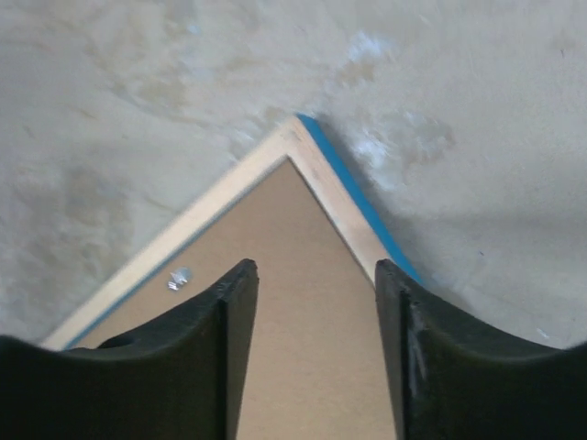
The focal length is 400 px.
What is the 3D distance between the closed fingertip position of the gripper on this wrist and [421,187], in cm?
7.6

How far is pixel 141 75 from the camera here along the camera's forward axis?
266 millimetres

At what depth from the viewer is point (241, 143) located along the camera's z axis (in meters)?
0.235

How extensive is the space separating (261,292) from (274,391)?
0.062 metres

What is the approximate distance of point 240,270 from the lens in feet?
0.424

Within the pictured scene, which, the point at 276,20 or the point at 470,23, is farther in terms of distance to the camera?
the point at 276,20

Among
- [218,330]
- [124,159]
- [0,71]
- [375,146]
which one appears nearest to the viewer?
[218,330]

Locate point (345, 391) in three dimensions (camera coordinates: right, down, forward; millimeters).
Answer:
(29, 96, 218)

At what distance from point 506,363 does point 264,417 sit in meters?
0.233

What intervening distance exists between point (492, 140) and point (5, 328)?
0.422 metres

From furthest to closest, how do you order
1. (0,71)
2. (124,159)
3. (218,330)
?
1. (0,71)
2. (124,159)
3. (218,330)

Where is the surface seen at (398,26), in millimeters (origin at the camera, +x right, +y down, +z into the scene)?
(51, -93, 189)

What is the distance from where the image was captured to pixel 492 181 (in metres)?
0.176

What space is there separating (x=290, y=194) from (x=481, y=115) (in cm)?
10.1

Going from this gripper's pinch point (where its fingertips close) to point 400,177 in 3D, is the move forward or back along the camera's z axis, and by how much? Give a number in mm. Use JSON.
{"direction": "forward", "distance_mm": 46}

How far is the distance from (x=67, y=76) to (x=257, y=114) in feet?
0.542

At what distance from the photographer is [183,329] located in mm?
83

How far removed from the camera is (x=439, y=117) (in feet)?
0.604

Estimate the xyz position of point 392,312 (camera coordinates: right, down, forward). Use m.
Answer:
(0.028, 0.026, 0.110)

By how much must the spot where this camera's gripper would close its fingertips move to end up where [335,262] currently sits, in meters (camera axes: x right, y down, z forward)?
(0.014, 0.005, 0.064)

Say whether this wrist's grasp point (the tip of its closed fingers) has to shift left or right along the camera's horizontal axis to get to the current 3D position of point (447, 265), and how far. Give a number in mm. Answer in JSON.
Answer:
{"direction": "right", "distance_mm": 66}

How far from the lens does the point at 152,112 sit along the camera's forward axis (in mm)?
265

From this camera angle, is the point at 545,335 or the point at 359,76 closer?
the point at 545,335

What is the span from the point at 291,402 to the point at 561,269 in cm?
16.3

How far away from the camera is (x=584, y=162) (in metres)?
0.159

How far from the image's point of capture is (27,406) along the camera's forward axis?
3.8cm

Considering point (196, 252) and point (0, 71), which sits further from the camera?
point (0, 71)
